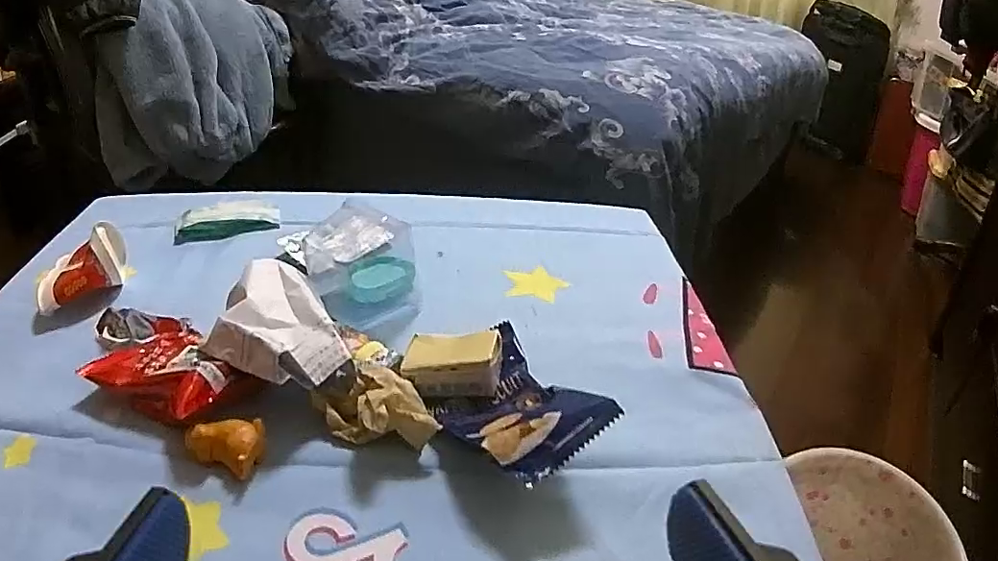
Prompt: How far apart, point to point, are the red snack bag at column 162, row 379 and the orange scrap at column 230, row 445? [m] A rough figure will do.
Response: approx 0.06 meters

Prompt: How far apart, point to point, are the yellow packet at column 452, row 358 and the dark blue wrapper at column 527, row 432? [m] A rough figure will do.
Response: approx 0.07 meters

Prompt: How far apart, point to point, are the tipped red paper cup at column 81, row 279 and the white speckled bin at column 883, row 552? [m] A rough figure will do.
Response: approx 0.69 meters

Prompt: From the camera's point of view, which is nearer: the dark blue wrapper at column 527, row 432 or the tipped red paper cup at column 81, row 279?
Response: The closer one is the dark blue wrapper.

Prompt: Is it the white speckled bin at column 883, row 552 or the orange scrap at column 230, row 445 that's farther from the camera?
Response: It would be the white speckled bin.

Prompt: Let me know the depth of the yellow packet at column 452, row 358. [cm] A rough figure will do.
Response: Approximately 31 centimeters.

